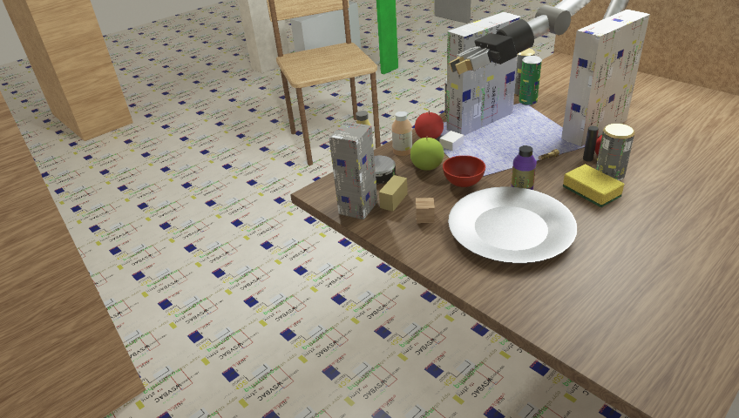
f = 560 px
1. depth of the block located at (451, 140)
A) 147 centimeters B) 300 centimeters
A)
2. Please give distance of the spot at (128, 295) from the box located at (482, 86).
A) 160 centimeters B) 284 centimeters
A)
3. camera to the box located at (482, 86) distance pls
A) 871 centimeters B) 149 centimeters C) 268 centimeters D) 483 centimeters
B)
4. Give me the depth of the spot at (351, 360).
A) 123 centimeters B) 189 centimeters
B)
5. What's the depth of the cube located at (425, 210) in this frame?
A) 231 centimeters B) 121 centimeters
B)
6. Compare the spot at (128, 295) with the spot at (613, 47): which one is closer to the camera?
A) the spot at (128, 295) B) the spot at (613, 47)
B)
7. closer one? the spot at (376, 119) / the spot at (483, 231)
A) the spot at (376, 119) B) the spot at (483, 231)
B)
